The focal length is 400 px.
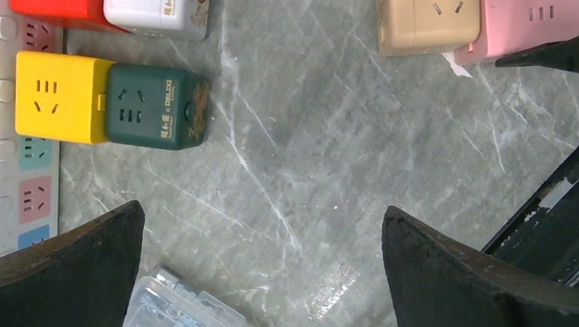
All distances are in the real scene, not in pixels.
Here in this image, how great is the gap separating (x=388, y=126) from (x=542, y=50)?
12.3 cm

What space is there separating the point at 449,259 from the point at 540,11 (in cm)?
24.0

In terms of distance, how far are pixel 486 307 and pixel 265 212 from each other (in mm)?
272

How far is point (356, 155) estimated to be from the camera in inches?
13.06

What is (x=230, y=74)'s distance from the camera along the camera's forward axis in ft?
1.070

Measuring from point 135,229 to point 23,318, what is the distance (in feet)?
0.202

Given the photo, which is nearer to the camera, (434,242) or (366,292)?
(434,242)

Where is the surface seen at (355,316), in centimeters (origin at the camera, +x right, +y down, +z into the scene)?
(5.8, 13.4, 35.0)

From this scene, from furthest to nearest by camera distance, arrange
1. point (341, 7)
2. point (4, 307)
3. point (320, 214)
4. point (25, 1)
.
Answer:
point (320, 214)
point (341, 7)
point (25, 1)
point (4, 307)

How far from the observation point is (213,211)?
1.120 feet

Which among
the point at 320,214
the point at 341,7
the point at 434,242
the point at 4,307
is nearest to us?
the point at 4,307

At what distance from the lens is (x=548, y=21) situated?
0.257 m

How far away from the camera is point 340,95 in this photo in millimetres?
326

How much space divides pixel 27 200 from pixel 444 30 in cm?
32.8

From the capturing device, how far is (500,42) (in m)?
0.260

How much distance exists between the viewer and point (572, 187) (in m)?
0.329

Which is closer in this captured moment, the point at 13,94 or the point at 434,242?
the point at 434,242

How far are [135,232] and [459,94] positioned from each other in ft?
0.908

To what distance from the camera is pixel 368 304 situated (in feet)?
1.142

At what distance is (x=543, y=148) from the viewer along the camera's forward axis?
1.071 ft

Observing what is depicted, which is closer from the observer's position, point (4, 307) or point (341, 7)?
point (4, 307)

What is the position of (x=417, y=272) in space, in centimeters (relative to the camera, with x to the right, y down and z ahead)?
(3.5, 3.0, 11.1)

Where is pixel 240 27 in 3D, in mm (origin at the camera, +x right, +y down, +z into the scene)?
(-39, -110, 321)
